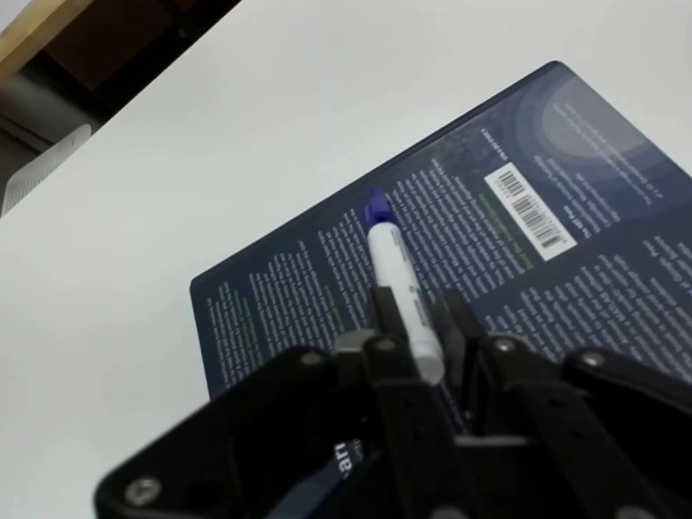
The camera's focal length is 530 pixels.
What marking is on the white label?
The white label has a black barcode printed on it.
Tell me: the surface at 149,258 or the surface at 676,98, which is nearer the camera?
The surface at 676,98
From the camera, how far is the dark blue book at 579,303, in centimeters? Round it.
21 cm
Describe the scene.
A dark blue book lies on a white table with its text-covered back facing up. A white marker with a blue cap is above it, between the black fingers of a gripper. Part of a darker area with a wooden edge shows in the top left corner.
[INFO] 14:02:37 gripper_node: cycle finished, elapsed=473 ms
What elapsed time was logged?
The logged elapsed time was 473 ms.
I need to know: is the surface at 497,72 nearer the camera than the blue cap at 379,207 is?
Nope
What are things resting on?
Table
